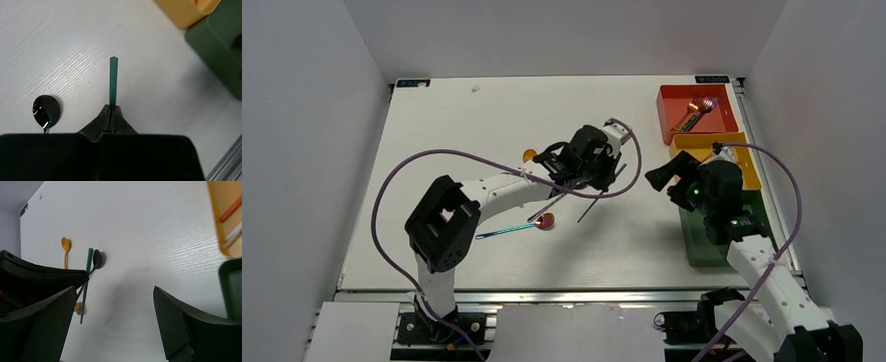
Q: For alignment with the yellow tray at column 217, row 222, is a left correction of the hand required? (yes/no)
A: No.
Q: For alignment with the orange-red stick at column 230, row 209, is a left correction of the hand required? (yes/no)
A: No.
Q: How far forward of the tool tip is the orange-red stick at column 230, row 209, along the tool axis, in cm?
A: Around 12.0 centimeters forward.
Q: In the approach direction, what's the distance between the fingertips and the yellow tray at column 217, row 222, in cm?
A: Approx. 11.5 centimeters.
